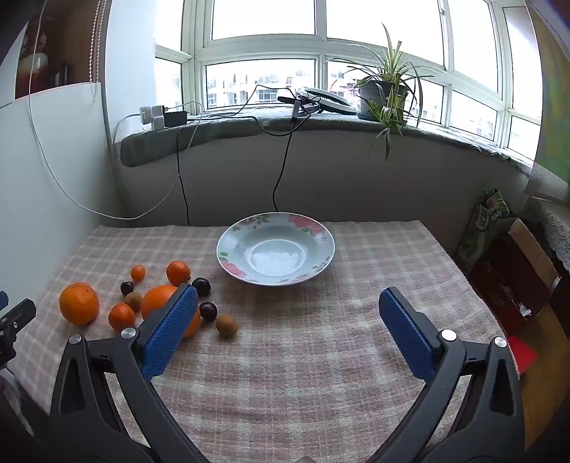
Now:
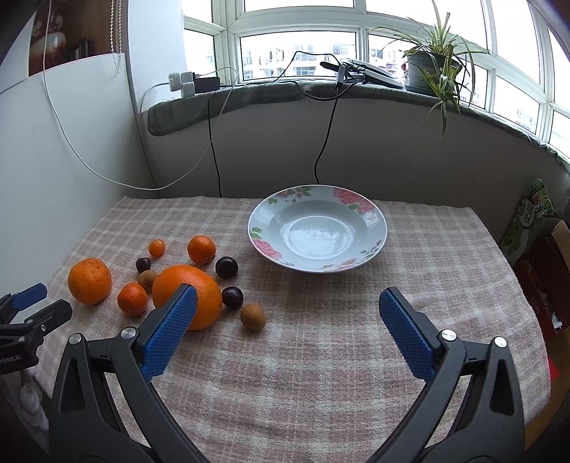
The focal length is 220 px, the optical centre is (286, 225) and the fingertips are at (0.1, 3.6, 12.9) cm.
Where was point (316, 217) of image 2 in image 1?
[274, 240]
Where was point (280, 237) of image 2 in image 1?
[244, 259]
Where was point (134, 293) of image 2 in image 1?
[124, 311]
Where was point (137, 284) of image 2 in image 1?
[125, 304]
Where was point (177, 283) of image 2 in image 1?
[163, 299]
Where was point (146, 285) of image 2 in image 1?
[133, 305]
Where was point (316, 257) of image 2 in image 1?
[275, 274]
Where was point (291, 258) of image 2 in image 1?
[254, 275]
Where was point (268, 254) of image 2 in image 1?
[235, 273]
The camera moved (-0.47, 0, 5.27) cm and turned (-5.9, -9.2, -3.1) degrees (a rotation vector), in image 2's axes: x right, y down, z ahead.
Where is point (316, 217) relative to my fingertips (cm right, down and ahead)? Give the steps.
Match in image 1: (274, 240)
Lens distortion: small
Without the rotation = (274, 240) rotated by (5.9, 9.2, 3.1) degrees = (309, 218)
Parallax in x = 309 - 316 = -7 px, too small to triangulate
Estimated depth ≈ 32.6 cm
Right of the camera = (x - centre x) · depth / focal length = (316 - 286) · 32.6 / 220 = 4.4 cm
Down from the camera = (y - centre y) · depth / focal length = (217 - 225) · 32.6 / 220 = -1.2 cm
From the fingertips = (right, down, depth) - fingertips = (4.4, -1.2, 32.6) - (0.1, 3.6, 12.9) = (4.3, -4.8, 19.7) cm
Between the fingers? no
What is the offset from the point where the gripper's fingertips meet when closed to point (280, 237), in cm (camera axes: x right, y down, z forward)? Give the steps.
Match in image 1: (244, 259)
Lens distortion: small
Without the rotation = (244, 259) rotated by (5.9, 9.2, 3.1) degrees = (279, 234)
Parallax in y = 234 - 237 = -3 px, too small to triangulate
Estimated depth ≈ 29.2 cm
Right of the camera = (x - centre x) · depth / focal length = (280 - 286) · 29.2 / 220 = -0.8 cm
Down from the camera = (y - centre y) · depth / focal length = (237 - 225) · 29.2 / 220 = 1.6 cm
From the fingertips = (right, down, depth) - fingertips = (-0.8, 1.6, 29.2) - (0.1, 3.6, 12.9) = (-0.9, -2.0, 16.3) cm
Between the fingers? no
